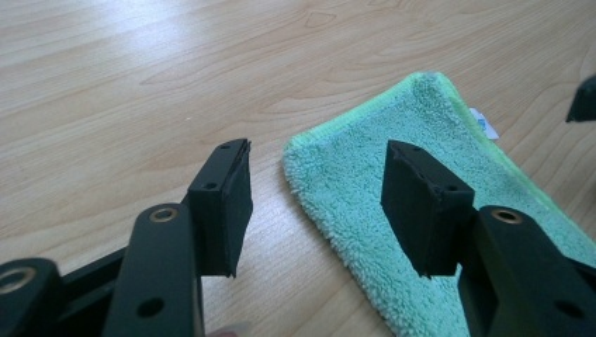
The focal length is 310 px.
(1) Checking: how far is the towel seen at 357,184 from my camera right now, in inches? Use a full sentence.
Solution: In camera coordinates, the towel seen at 357,184 has a depth of 6.3 in.
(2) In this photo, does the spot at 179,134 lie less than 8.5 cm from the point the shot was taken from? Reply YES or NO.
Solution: NO
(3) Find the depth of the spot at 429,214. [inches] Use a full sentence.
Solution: Along the camera's viewing axis, the spot at 429,214 is 2.9 in out.
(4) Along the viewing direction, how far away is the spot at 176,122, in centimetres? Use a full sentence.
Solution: Looking through the camera, the spot at 176,122 is about 17.0 cm away.
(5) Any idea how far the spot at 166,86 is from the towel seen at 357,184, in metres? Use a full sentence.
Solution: The Euclidean distance from the spot at 166,86 to the towel seen at 357,184 measures 0.126 m.
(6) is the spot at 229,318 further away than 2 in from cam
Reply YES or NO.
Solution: YES
